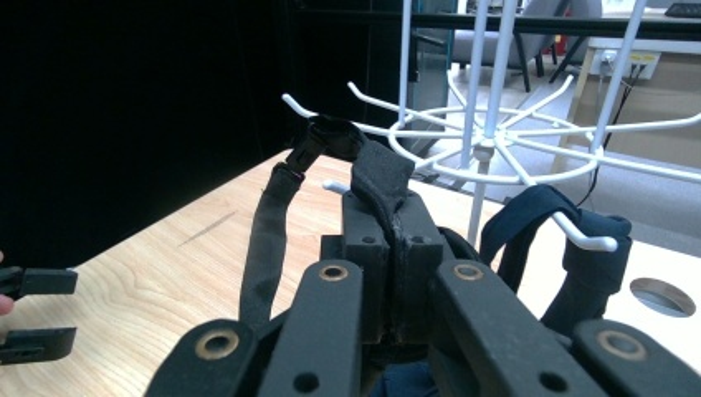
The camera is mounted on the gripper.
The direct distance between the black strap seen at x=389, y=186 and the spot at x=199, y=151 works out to 49 inches.
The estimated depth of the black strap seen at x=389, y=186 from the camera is 4 inches.
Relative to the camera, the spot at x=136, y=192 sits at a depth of 42 inches.
